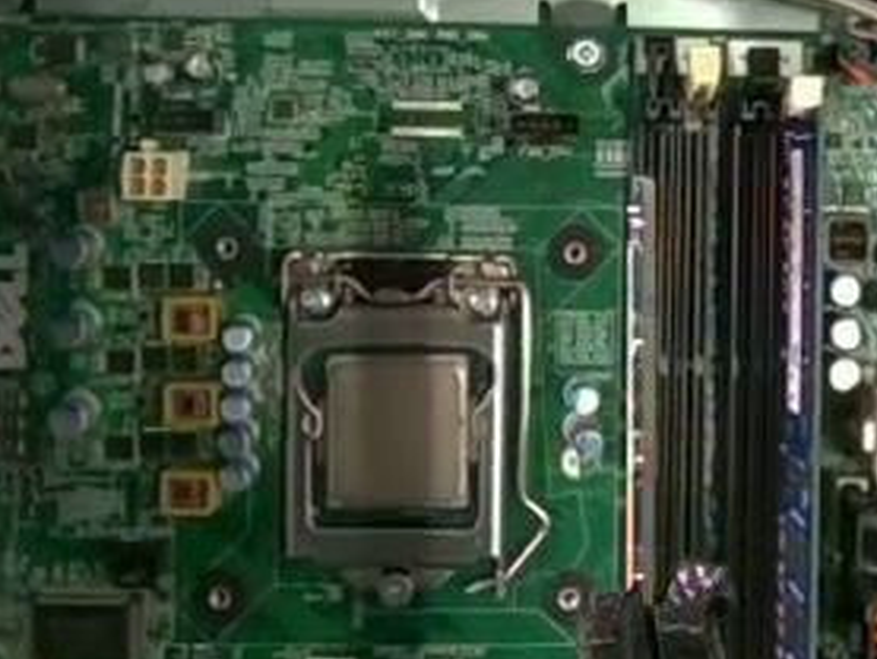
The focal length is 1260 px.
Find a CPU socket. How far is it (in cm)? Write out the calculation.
Location: (403, 343)
Opposite edges: (406, 258), (406, 571)
Size in the image = 571 - 258 = 313 px
Real size ≈ 6.7 cm
Distance = focal length * real size / size in the image = 1260 * 6.7 / 313 = 27.0 cm
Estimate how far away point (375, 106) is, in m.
0.27
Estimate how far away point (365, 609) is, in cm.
27.2
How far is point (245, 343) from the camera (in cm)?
26.4
